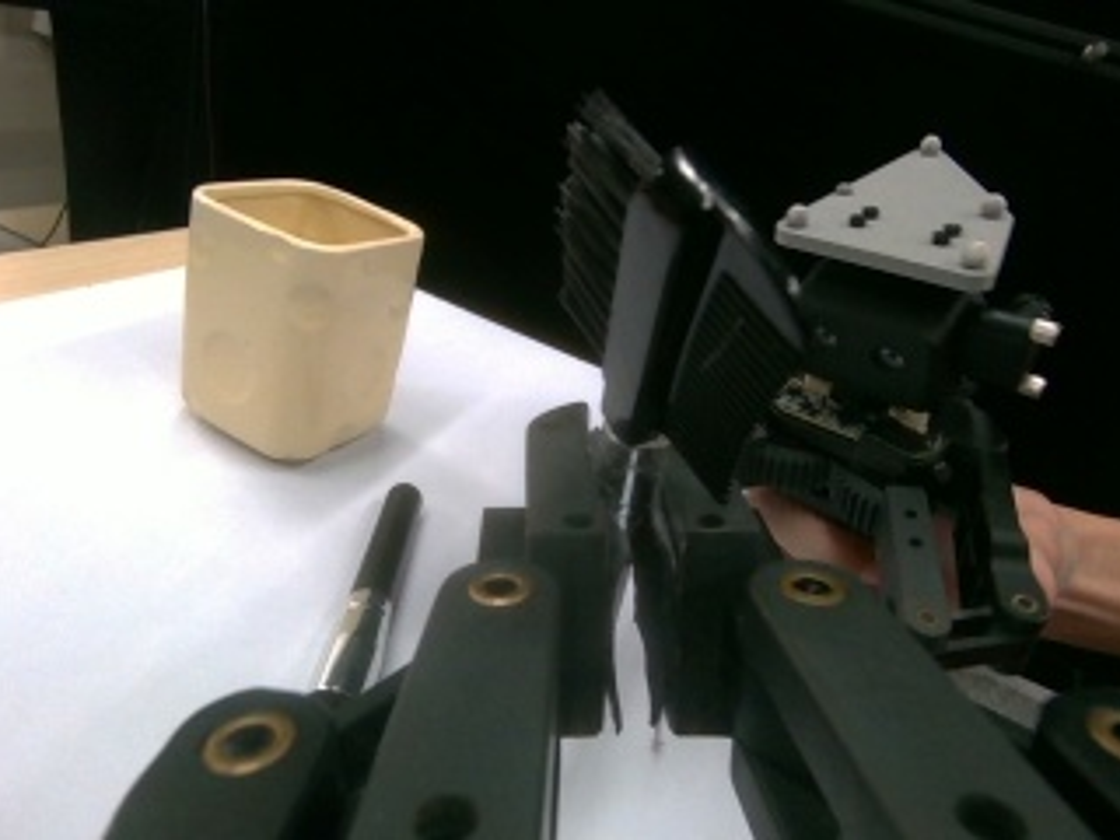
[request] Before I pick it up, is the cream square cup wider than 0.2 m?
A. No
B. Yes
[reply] A
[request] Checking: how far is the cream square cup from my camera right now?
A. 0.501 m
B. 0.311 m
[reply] B
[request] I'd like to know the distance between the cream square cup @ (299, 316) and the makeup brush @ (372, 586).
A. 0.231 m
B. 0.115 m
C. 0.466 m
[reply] B
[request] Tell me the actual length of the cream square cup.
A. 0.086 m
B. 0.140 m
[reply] B
